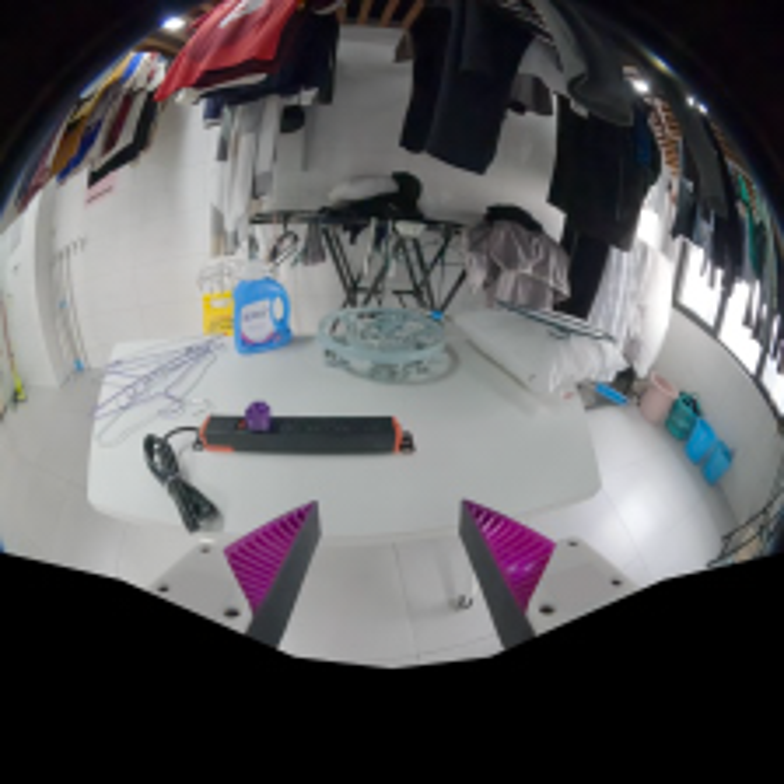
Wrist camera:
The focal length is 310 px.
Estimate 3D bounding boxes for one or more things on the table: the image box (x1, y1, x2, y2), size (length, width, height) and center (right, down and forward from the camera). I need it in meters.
black power strip: [200, 416, 413, 455]; [0.351, 0.043, 0.042]; [-0.137, 0.075, 0.464] m

